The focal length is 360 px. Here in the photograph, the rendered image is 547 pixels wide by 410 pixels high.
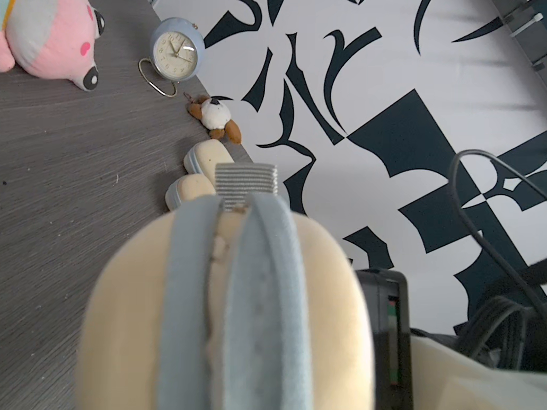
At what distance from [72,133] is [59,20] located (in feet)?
0.37

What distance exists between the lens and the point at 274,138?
0.77m

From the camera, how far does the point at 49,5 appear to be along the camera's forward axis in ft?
1.16

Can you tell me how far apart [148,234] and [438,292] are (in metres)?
0.78

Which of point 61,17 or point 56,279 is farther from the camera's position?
point 61,17

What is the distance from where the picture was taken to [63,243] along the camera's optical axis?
12.90 inches

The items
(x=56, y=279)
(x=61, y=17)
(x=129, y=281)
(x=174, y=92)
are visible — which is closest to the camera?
(x=129, y=281)

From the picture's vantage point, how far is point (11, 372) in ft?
0.81

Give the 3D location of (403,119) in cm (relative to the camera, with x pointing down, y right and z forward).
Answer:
(-14.1, 22.3, 67.9)

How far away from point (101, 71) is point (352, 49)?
0.43 m

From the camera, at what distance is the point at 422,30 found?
0.63m

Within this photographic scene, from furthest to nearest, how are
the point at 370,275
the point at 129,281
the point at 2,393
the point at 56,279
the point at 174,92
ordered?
the point at 174,92 → the point at 56,279 → the point at 2,393 → the point at 370,275 → the point at 129,281

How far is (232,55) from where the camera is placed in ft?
2.45

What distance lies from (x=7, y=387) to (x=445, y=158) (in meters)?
0.69

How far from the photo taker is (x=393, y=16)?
63.7 centimetres

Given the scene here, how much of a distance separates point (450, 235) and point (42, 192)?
2.215ft

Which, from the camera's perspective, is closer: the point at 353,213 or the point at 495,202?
the point at 495,202

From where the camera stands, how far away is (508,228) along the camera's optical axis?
677 mm

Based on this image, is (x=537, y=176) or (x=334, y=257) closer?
(x=334, y=257)

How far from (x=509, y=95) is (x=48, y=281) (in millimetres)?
686

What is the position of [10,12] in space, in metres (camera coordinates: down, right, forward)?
(-0.186, -0.271, 0.338)

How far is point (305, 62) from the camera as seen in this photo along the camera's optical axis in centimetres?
70.4

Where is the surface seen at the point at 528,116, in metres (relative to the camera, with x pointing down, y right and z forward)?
(-0.126, 0.386, 0.619)
